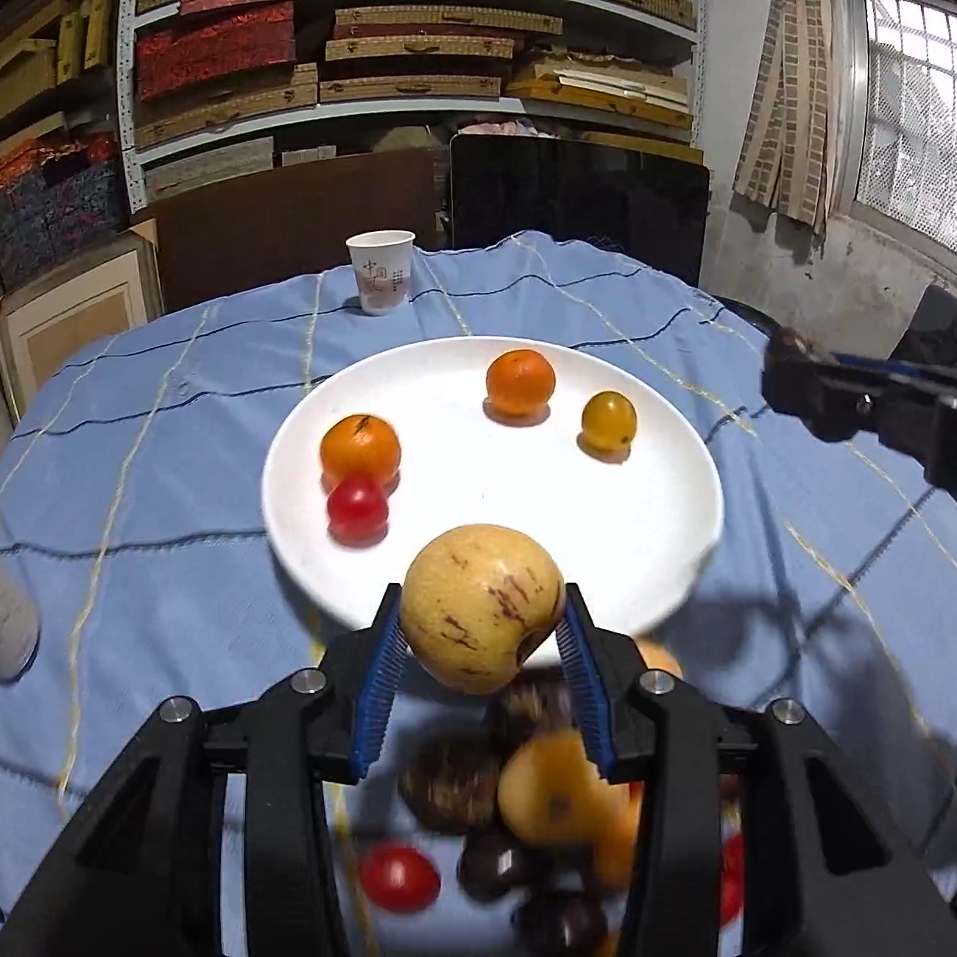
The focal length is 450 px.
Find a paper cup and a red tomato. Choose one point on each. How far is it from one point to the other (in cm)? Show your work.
Paper cup: at (383, 254), depth ≈ 40.7 cm
Red tomato: at (358, 506), depth ≈ 21.5 cm
Offset in the image plane ≈ 24.6 cm
Depth offset = 40.7 − 21.5 = 19.2 cm
Total distance = √(offset in the image plane² + depth offset²) = √(24.6² + 19.2²) = 31.2 cm
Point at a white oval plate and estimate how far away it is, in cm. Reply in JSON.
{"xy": [632, 529], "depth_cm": 24.3}
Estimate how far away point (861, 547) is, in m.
0.231
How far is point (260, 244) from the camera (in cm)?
102.5
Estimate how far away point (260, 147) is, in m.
0.893
